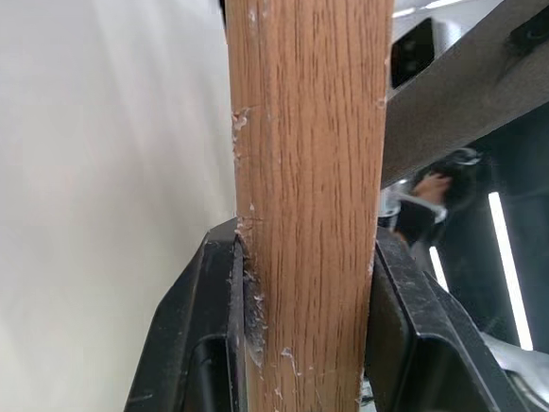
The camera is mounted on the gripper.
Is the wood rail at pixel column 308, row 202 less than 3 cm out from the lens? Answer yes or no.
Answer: no
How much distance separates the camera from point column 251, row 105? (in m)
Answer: Looks like 0.07 m.
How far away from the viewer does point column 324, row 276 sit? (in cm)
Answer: That's 7 cm.
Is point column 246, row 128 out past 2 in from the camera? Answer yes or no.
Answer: yes
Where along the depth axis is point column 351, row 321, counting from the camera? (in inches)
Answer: Approximately 3 in.
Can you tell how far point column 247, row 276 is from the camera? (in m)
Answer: It's roughly 0.08 m from the lens.
